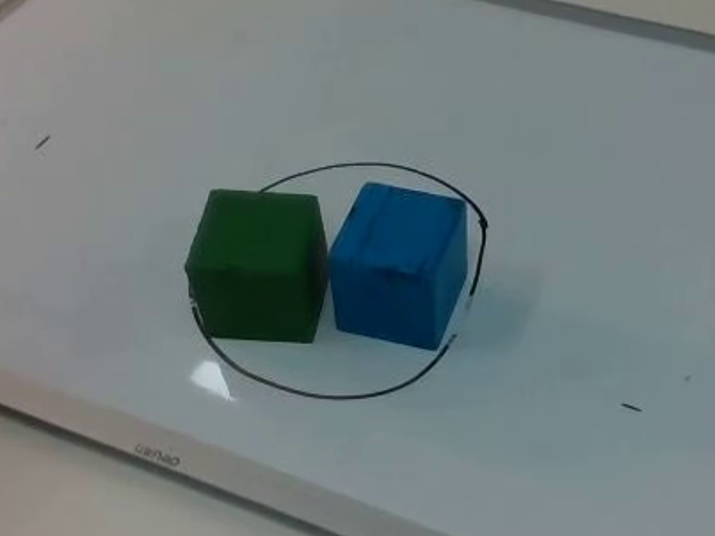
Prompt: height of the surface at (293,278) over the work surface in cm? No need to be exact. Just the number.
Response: 5

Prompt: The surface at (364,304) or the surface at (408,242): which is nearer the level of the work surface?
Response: surface at (364,304)

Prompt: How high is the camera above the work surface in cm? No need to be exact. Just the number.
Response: 38

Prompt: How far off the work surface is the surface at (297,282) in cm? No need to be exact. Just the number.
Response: 5

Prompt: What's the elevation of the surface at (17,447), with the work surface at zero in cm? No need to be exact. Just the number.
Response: 0

